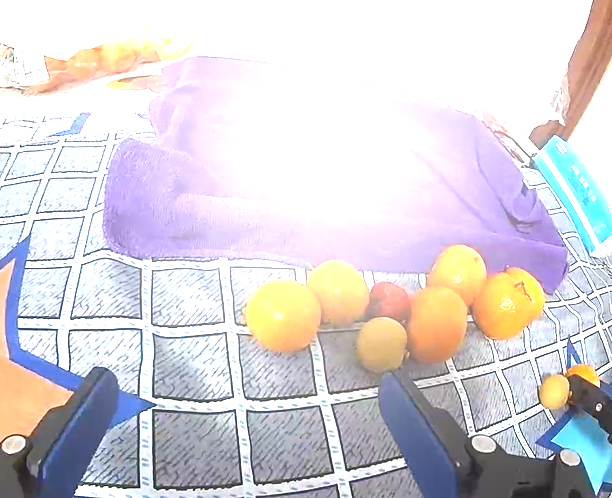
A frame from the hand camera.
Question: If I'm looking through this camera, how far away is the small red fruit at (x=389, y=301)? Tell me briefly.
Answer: 0.178m, roughly.

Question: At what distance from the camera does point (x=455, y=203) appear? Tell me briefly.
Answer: Depth: 0.288m.

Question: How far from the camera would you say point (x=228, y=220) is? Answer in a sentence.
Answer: Point (x=228, y=220) sits about 0.164m away.

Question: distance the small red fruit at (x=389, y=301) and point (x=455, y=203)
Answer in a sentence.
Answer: They're about 0.157m apart.

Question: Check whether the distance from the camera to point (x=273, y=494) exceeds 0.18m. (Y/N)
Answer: N

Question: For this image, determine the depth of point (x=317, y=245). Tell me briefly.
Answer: About 0.187m from the camera.

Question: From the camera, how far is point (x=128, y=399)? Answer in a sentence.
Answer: I'd estimate 0.120m.

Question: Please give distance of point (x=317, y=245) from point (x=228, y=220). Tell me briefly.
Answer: Estimated: 0.050m.

